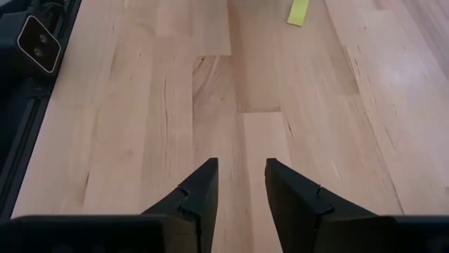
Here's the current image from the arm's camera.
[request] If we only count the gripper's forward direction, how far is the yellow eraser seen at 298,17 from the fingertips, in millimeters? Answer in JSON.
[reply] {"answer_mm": 238}
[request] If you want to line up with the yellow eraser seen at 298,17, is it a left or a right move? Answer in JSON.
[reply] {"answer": "right"}
